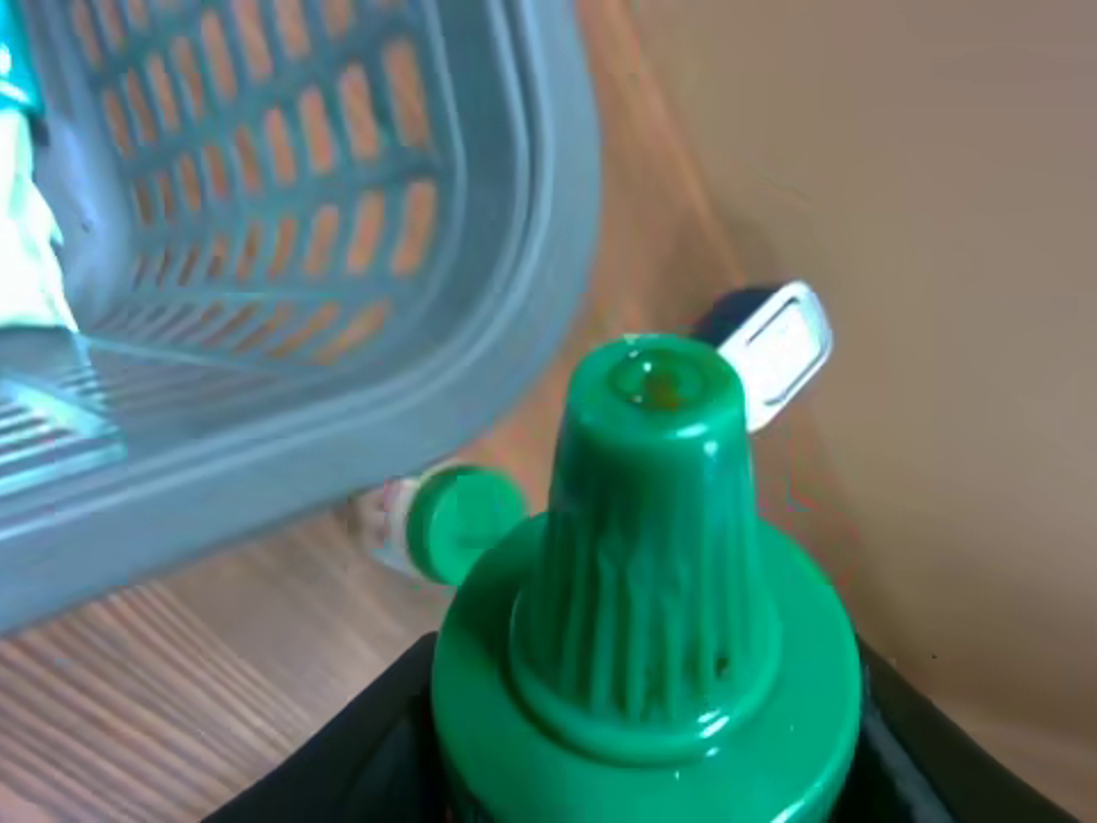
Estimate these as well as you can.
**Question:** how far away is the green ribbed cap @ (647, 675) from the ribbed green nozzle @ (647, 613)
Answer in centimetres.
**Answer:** 0.6 centimetres

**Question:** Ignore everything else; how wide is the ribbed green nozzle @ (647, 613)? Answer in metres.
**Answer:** 0.020 metres

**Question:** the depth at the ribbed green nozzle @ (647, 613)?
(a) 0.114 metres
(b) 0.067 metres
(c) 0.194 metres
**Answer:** b

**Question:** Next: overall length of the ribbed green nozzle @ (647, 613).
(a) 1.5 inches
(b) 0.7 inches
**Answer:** a

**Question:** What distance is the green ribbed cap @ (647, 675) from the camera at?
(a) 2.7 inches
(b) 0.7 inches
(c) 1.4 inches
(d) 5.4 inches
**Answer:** a

